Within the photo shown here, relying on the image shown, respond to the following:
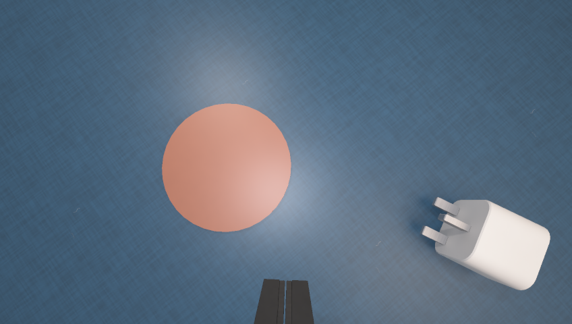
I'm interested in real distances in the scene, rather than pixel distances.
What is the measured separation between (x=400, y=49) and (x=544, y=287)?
205 mm

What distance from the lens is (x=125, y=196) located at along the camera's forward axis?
0.215 meters

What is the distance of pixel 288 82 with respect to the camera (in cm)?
22.7

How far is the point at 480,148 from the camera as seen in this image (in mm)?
219

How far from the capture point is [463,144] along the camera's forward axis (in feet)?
0.719

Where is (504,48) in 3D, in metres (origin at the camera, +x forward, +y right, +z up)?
(0.230, 0.176, 0.091)

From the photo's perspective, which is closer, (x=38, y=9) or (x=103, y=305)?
(x=103, y=305)

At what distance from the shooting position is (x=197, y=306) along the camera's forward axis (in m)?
0.205

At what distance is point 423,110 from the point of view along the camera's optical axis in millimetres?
223

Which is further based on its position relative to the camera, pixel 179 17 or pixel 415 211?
pixel 179 17

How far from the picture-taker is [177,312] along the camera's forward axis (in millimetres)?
204

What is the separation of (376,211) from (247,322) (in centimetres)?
12.2

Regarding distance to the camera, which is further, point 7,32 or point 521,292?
point 7,32

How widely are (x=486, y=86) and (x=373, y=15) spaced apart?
10.6 centimetres

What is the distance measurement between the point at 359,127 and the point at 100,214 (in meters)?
0.207

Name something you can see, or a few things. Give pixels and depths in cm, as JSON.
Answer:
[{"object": "plug", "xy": [490, 241], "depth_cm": 16.7}, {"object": "coaster", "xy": [226, 167], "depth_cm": 21.4}]

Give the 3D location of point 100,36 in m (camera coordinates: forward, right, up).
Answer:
(0.233, -0.151, 0.102)

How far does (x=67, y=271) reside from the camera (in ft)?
0.683
